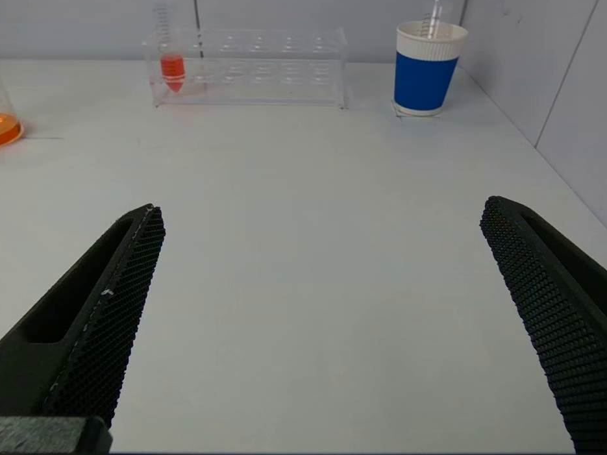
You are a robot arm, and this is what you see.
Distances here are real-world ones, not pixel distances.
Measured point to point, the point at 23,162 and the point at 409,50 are 41.9 cm apart.
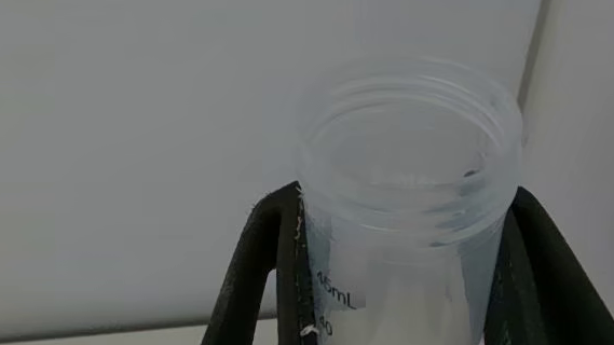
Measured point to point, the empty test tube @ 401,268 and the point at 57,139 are 24.7 cm apart.
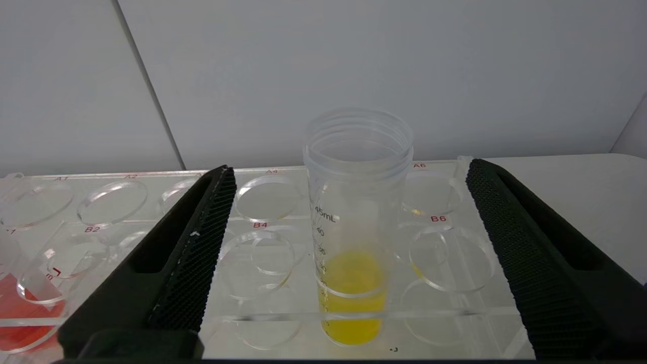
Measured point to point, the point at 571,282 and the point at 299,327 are 12.3 cm apart.
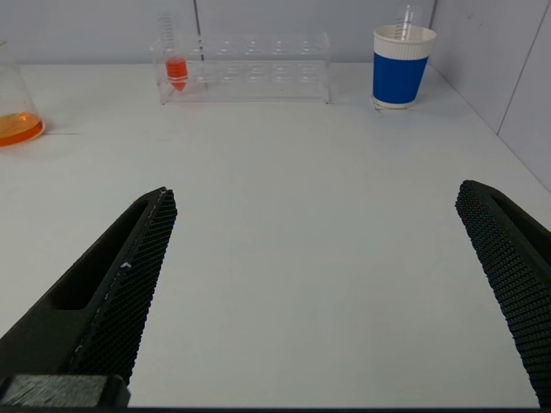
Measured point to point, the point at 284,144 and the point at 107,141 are 21.0 cm apart.
